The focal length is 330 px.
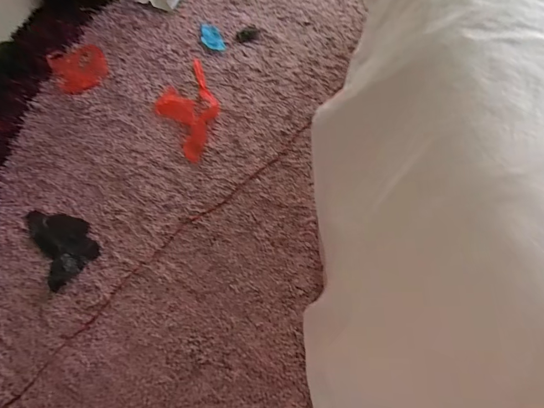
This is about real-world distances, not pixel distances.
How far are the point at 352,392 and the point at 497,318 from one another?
0.912 ft

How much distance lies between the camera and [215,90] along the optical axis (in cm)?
109.7

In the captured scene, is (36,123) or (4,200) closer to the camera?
(4,200)

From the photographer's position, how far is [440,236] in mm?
424

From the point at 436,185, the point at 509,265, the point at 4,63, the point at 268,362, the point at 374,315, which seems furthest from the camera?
the point at 4,63

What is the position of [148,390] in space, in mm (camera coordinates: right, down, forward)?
(-292, 440, 773)

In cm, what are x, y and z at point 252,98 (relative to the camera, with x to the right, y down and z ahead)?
(-6.5, -34.8, 108.7)

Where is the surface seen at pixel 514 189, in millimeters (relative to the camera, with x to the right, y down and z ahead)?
(291, -17, 392)

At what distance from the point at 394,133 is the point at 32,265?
94.8 cm

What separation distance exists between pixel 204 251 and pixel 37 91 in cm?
83.8

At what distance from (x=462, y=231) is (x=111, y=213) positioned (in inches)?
34.69

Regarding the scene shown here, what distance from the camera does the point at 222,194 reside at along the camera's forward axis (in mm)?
966

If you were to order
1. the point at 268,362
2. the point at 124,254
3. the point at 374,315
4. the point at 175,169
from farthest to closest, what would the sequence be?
the point at 175,169, the point at 124,254, the point at 268,362, the point at 374,315

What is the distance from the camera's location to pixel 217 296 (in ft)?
2.81

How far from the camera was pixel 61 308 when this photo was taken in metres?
0.85

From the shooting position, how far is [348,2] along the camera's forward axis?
1.24 metres

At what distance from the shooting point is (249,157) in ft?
3.32

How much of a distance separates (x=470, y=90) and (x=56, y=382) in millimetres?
1025

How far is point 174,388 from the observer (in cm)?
77.6

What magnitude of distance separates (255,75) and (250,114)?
158mm

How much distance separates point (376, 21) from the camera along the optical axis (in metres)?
0.69

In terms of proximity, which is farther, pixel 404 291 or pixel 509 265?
pixel 404 291

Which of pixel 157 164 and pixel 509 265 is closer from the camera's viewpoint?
pixel 509 265
